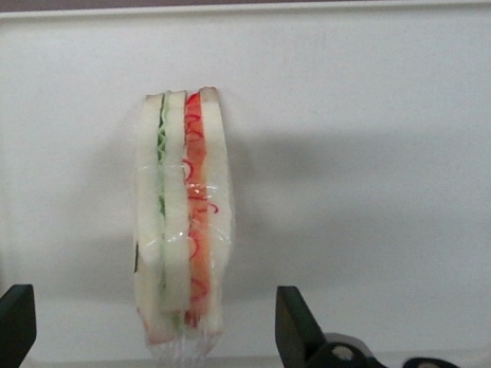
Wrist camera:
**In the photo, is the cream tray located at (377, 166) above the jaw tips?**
yes

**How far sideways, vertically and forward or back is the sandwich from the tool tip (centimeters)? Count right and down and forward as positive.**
(+0.9, -1.9, +2.9)

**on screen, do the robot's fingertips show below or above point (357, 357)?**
above

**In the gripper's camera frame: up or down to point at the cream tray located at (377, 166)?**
up

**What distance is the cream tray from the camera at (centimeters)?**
27.4

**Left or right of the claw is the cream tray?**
right

